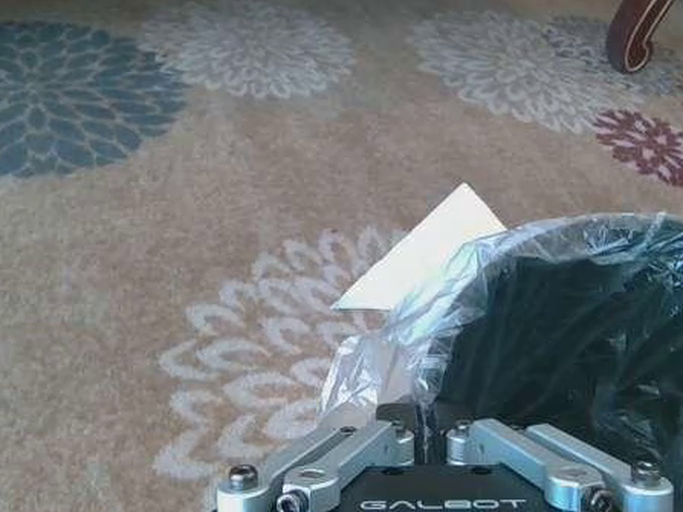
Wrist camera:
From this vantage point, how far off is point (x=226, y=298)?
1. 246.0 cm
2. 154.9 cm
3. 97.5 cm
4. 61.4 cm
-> 4.
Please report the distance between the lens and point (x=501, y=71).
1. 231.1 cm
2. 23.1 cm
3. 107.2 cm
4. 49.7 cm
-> 3.
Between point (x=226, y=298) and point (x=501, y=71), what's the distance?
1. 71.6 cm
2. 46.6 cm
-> 1.
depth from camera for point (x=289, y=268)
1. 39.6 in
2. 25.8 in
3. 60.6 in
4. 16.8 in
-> 2.
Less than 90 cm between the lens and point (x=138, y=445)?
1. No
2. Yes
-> 2.
